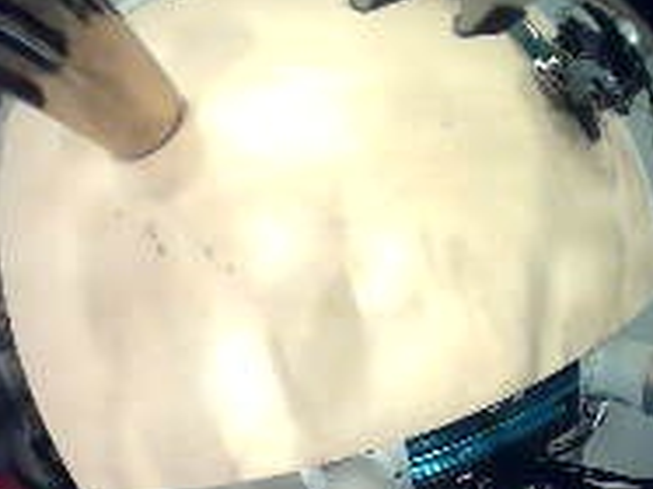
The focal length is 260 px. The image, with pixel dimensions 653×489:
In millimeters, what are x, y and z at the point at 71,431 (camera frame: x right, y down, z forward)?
(-345, 221, 181)

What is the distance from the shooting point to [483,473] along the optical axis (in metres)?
0.262

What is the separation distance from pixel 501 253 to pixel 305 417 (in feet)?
0.896

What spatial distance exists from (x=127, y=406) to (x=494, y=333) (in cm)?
42.4

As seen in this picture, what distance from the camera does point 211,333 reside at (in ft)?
0.744

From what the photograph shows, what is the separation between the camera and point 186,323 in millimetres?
227

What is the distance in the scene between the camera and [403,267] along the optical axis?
25.4cm

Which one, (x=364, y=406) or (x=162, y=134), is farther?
(x=162, y=134)

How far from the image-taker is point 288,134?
270mm

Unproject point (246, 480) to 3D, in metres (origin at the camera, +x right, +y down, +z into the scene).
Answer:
(-0.084, 0.254, 0.197)

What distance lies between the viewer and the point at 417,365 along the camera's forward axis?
0.238 m

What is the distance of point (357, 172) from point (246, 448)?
0.308 m

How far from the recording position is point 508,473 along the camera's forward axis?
265mm

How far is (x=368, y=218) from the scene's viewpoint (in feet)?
0.852

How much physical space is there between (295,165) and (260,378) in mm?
213

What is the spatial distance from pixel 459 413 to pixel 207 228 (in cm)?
33.0

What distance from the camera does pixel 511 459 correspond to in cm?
27.0

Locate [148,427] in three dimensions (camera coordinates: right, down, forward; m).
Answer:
(-0.201, 0.194, 0.198)

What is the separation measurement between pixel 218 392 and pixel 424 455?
281 millimetres

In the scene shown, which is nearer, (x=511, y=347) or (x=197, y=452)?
(x=197, y=452)
